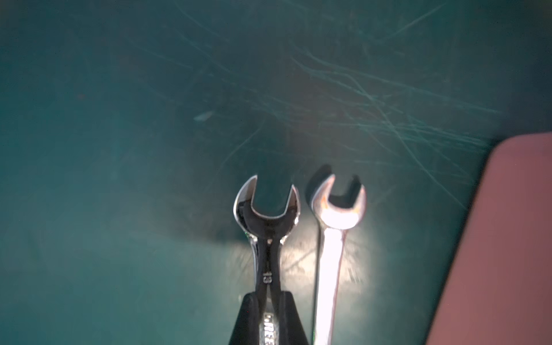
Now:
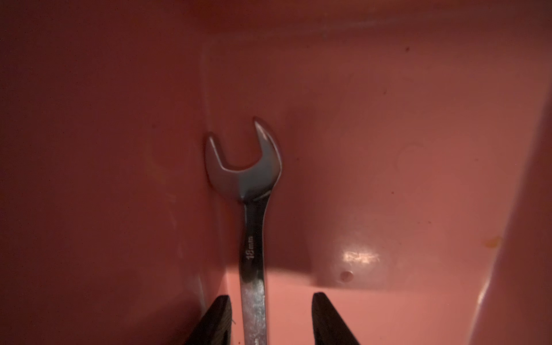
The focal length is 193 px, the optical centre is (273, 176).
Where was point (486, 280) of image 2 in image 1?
out of view
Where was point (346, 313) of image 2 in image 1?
out of view
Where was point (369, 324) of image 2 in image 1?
out of view
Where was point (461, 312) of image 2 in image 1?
out of view
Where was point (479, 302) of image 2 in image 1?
out of view
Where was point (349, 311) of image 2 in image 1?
out of view
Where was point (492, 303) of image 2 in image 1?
out of view
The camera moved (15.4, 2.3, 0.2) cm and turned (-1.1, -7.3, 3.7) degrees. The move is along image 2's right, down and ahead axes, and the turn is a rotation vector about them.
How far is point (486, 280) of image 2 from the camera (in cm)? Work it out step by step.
Match in image 1: out of view, so can't triangulate
Depth by eye: about 9.2 cm
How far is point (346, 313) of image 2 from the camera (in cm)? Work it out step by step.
Match in image 1: out of view, so can't triangulate
Depth by eye: about 10.9 cm
